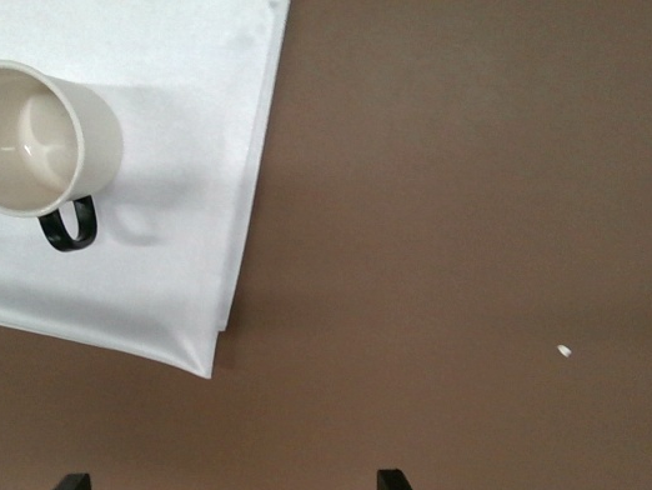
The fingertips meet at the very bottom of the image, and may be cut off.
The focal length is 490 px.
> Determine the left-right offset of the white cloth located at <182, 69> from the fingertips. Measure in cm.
It comes to 5.1 cm to the left.
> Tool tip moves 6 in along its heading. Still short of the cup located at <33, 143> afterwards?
Yes.
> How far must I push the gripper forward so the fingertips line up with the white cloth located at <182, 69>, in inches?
The white cloth located at <182, 69> is 8.8 in ahead.
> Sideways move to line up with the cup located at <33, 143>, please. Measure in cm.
That's 17.8 cm to the left.
